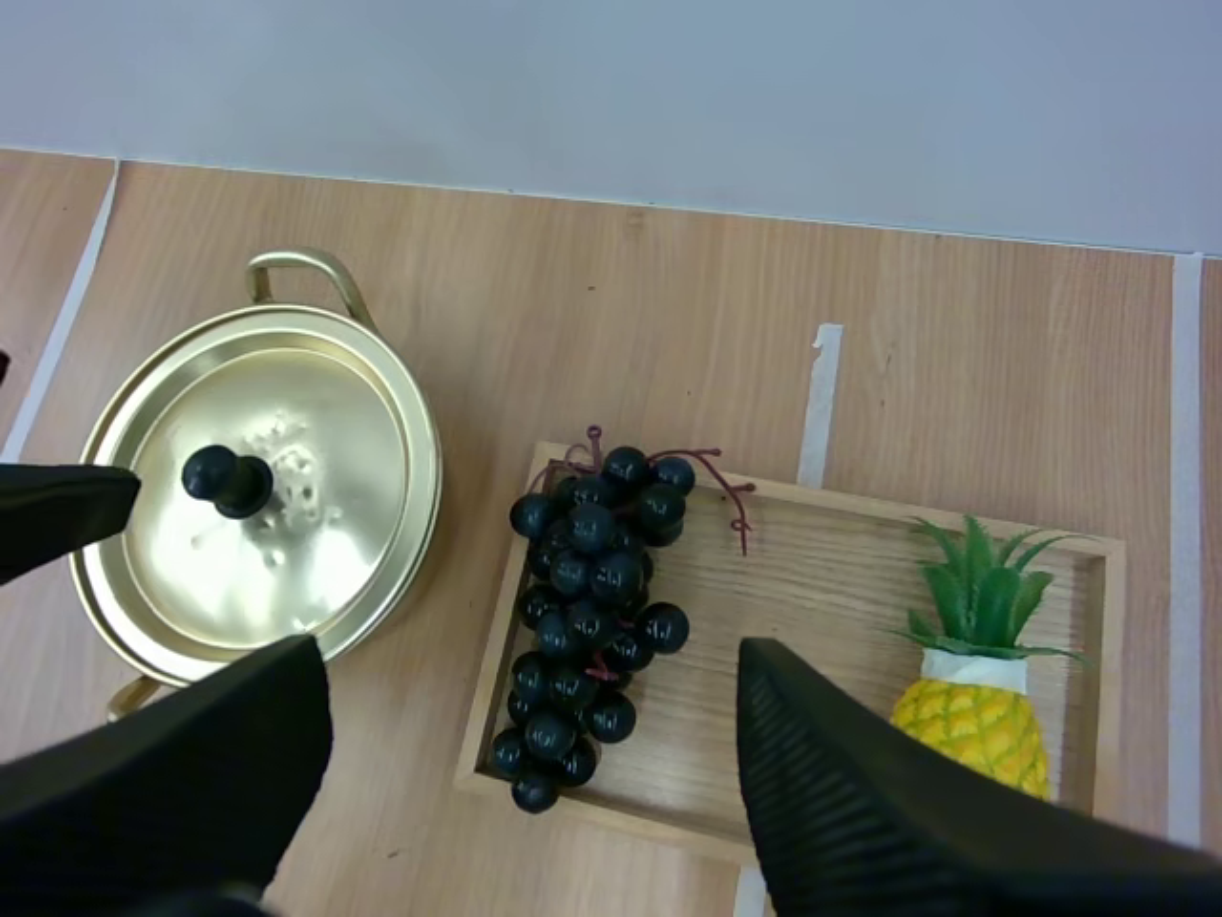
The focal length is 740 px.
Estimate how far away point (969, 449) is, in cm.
35.4
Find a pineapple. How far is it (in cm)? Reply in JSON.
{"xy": [969, 711], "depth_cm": 26.8}
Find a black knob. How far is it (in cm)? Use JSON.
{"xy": [235, 482], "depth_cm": 29.8}
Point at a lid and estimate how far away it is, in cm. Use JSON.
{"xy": [273, 430], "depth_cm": 32.4}
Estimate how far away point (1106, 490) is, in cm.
34.0
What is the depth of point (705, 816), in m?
0.320
